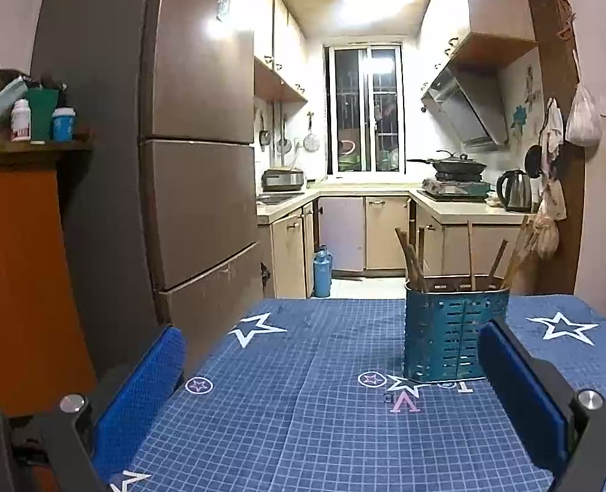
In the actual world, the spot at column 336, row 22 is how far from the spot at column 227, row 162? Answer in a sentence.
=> The 3D distance between the spot at column 336, row 22 and the spot at column 227, row 162 comes to 2523 mm.
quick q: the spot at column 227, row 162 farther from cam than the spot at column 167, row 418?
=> Yes.
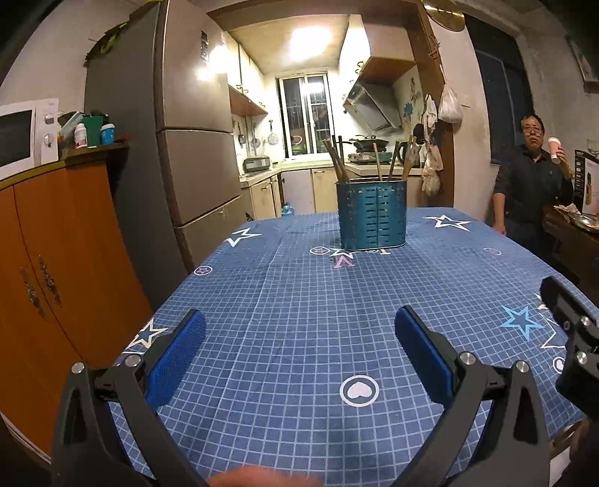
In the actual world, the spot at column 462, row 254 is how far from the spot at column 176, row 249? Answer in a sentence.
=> The 3D distance between the spot at column 462, row 254 and the spot at column 176, row 249 comes to 869 mm.
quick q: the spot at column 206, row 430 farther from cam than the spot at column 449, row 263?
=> No.
